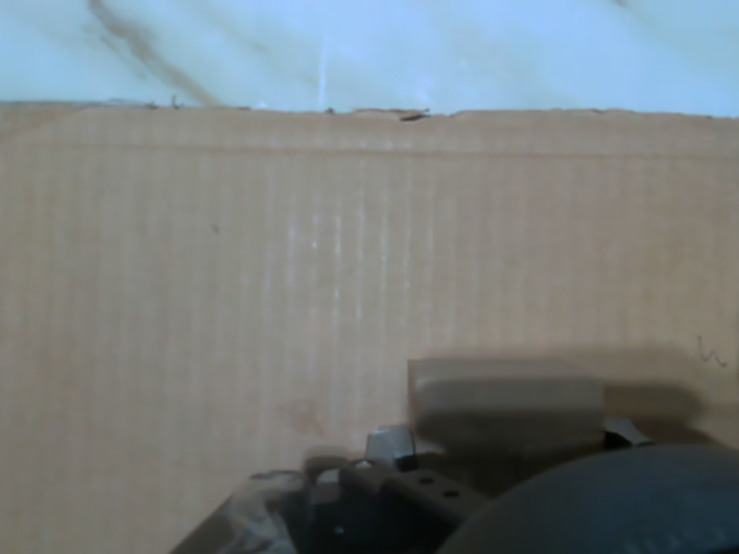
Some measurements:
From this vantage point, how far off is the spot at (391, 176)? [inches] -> 10
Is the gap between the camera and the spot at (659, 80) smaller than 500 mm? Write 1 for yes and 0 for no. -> 1
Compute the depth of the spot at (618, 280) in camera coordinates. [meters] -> 0.24
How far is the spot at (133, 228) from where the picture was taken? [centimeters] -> 24
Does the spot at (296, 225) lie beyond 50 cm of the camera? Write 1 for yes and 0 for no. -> 0
